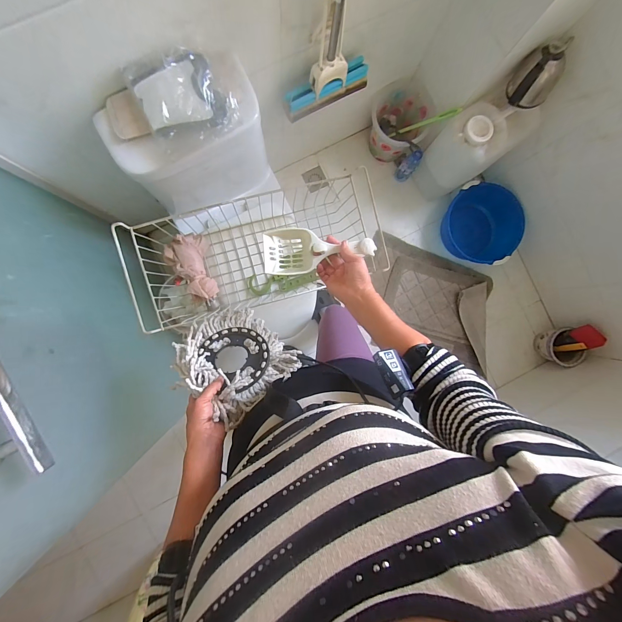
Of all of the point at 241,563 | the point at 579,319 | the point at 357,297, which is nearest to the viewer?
the point at 241,563

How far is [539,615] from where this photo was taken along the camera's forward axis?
134mm

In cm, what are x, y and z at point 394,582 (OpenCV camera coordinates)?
(4.8, 15.5, 16.7)

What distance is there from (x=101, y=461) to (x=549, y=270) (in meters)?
1.806

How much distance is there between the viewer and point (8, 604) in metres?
1.288

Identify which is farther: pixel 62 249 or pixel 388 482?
pixel 62 249

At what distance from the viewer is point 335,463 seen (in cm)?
25.8

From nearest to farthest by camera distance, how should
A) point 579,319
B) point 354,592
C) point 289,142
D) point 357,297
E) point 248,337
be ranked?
1. point 354,592
2. point 357,297
3. point 248,337
4. point 289,142
5. point 579,319

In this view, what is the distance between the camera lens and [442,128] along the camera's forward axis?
116.2 cm

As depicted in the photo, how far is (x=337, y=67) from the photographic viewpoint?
32.47 inches

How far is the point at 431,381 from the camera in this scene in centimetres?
40.1

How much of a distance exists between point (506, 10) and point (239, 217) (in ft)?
3.098

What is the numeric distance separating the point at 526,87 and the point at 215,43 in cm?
96.8

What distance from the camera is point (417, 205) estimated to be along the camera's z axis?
140.9 centimetres

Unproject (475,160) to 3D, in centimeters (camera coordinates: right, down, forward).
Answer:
(61.4, -56.2, 108.9)

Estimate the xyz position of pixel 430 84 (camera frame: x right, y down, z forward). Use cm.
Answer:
(45.7, -86.4, 111.0)

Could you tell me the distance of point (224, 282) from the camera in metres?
0.934

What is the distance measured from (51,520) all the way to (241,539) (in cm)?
40.8

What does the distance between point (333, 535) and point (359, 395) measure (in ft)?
0.875

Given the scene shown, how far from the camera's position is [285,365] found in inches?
23.77

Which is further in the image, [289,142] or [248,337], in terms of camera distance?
[289,142]

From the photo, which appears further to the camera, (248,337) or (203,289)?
(203,289)

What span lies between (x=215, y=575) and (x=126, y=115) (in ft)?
2.681
